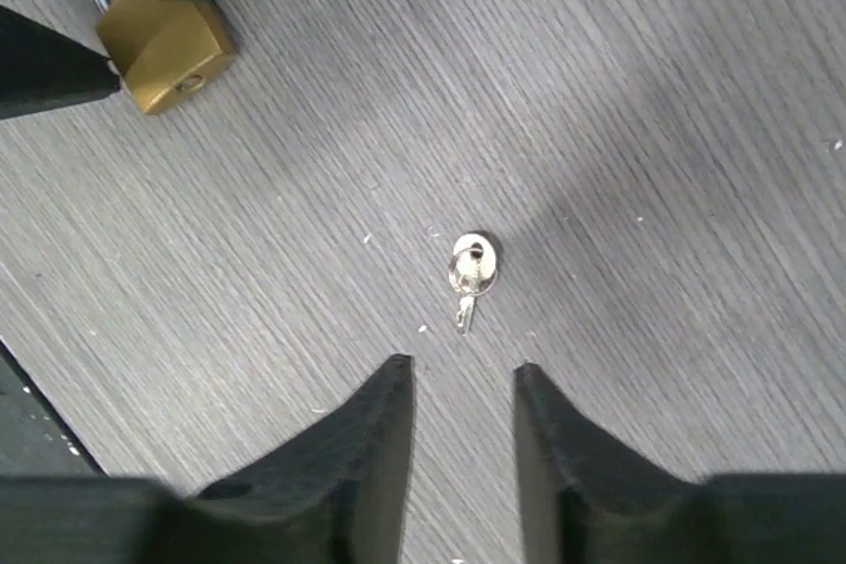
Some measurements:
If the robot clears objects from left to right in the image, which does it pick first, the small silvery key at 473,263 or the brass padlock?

the brass padlock

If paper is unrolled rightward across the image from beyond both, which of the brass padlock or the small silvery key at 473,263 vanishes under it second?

the small silvery key

